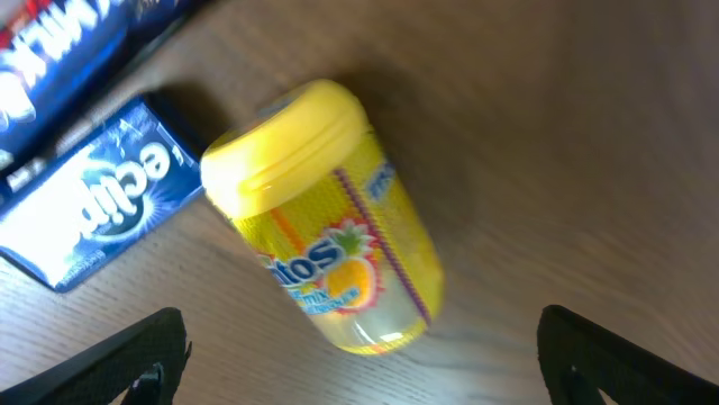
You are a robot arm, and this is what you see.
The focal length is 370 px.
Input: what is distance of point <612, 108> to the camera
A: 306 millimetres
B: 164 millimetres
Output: B
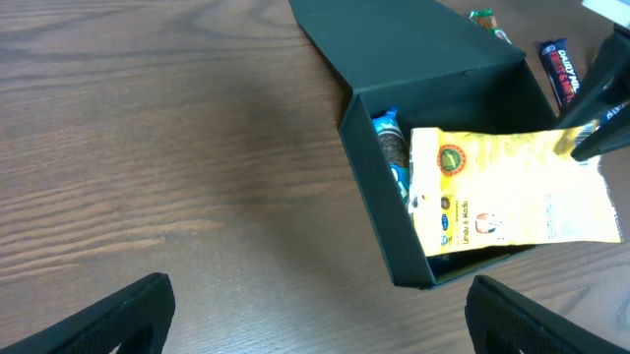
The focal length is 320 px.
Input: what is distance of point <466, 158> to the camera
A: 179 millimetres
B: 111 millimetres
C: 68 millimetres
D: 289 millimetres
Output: D
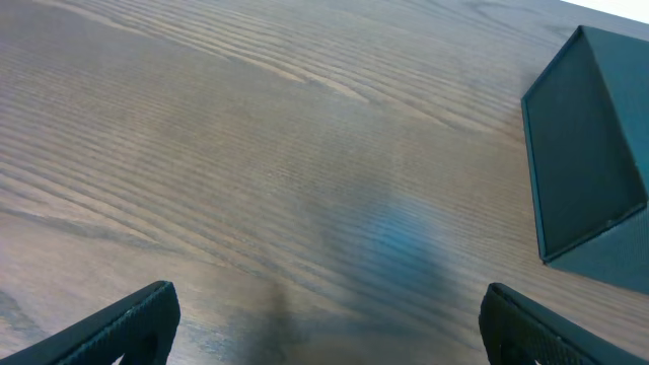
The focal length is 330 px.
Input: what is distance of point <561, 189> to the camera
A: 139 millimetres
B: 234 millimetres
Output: B
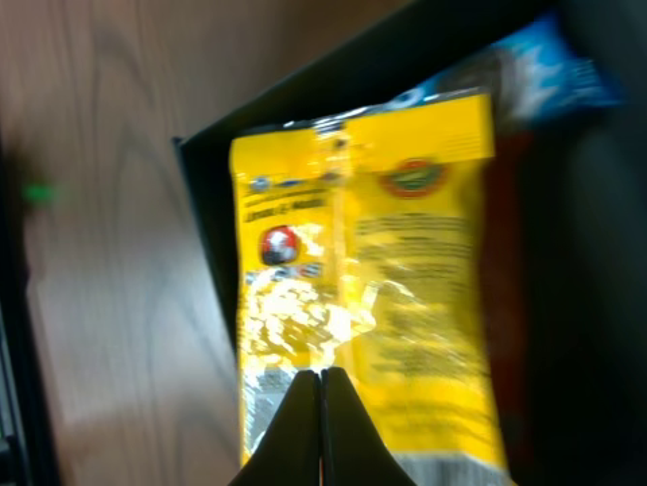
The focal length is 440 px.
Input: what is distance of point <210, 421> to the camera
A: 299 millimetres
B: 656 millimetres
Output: A
